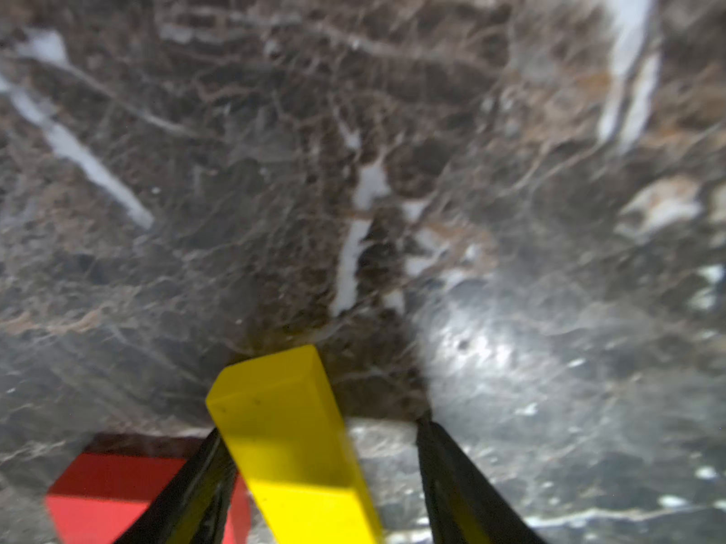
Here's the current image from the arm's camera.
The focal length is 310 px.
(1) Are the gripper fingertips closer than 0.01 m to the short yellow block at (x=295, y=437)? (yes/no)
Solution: no
